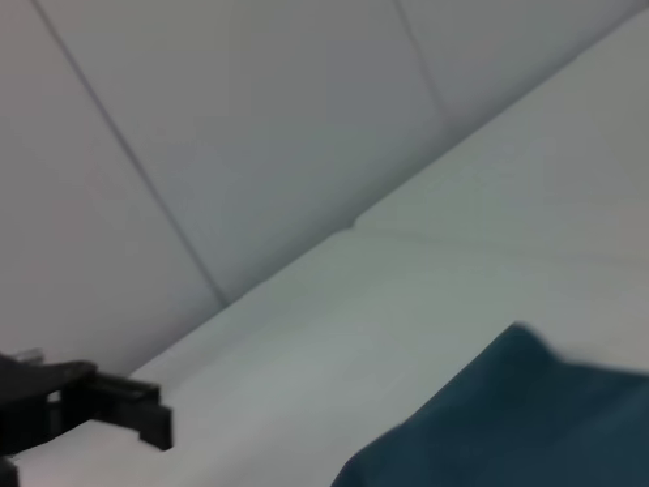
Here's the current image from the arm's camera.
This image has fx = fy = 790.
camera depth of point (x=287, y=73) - 92.4cm
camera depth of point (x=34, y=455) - 78.9cm
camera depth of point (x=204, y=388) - 73.9cm
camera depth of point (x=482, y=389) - 51.9cm
